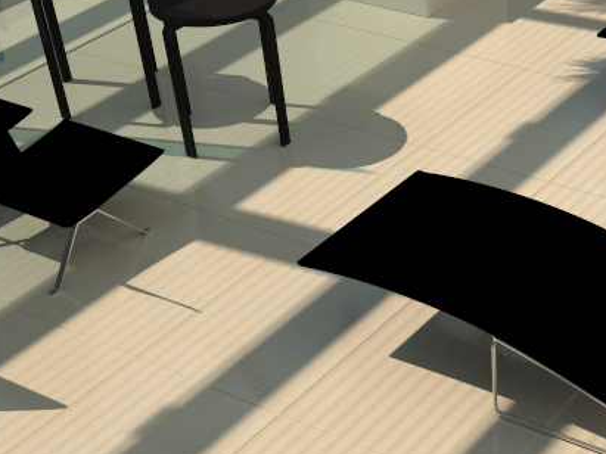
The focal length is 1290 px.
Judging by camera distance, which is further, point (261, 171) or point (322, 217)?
point (261, 171)

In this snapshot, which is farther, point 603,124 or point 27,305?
point 603,124

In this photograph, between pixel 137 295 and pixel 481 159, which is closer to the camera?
pixel 137 295

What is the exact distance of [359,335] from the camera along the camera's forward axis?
5870 mm

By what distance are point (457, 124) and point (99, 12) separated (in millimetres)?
2716

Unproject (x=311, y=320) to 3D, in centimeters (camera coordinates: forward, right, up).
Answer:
(601, 4, -43)

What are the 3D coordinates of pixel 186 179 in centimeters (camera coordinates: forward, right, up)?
(730, -61, 24)

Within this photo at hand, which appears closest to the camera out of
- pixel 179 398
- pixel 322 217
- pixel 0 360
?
pixel 179 398

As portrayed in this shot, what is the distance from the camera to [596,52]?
822cm

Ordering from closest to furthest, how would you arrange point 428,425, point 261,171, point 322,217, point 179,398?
point 428,425
point 179,398
point 322,217
point 261,171

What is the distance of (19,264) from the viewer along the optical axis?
22.0ft

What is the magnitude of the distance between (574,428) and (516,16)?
425 cm

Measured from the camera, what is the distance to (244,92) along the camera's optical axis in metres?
8.17

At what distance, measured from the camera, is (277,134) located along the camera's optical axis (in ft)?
25.1

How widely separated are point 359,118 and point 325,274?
1643 millimetres

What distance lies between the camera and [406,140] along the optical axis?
7.44m

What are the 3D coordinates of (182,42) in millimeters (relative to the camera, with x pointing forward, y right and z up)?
(8888, -748, 1140)

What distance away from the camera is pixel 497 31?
861cm

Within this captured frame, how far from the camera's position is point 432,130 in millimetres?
7523

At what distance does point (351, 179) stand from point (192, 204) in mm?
849

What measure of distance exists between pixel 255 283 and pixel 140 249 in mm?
702

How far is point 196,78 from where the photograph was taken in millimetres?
8385

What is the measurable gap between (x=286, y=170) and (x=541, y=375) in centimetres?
230
